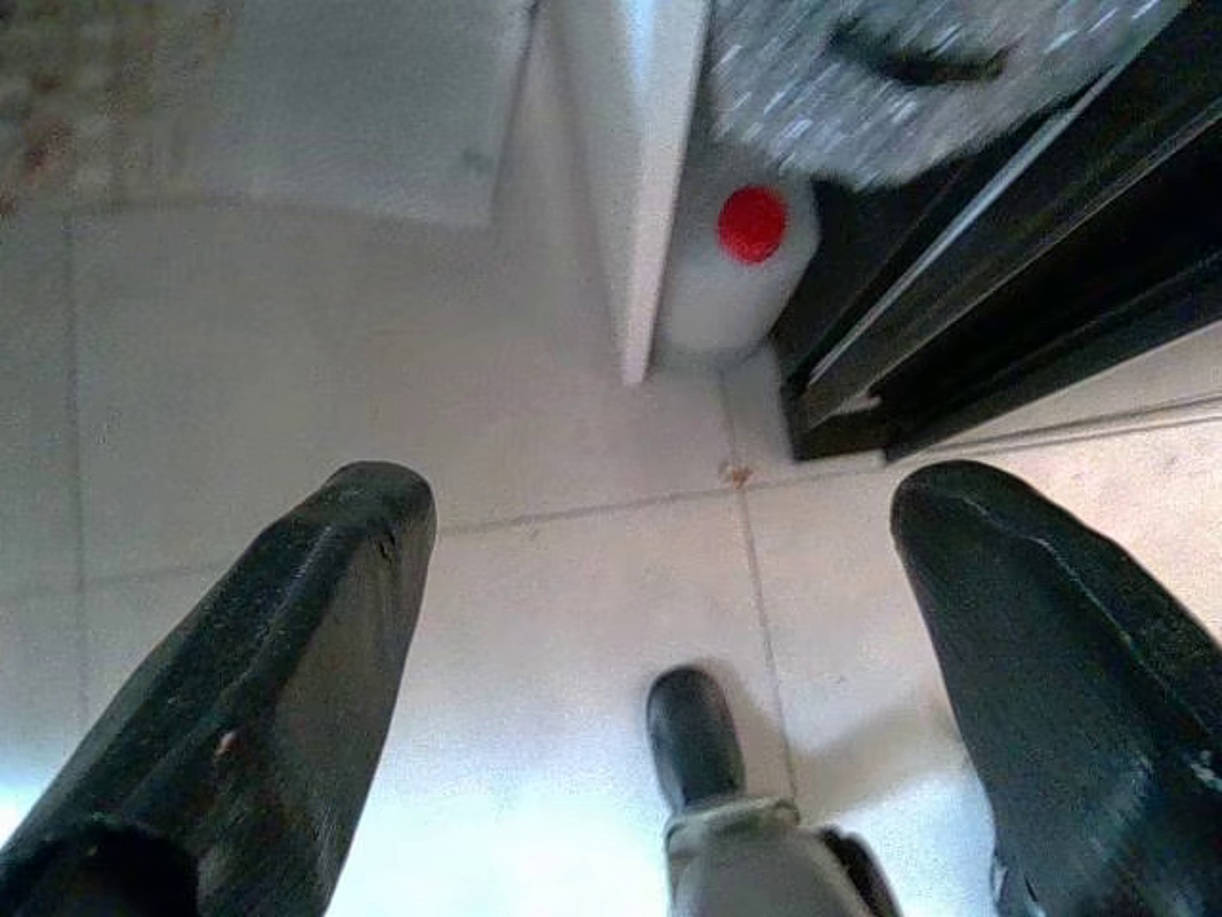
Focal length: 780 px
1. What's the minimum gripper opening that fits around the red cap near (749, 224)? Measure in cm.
The red cap near (749, 224) has a width of 4.1 centimetres.
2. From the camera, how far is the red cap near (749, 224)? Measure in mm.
The red cap near (749, 224) sits 471 millimetres from the camera.
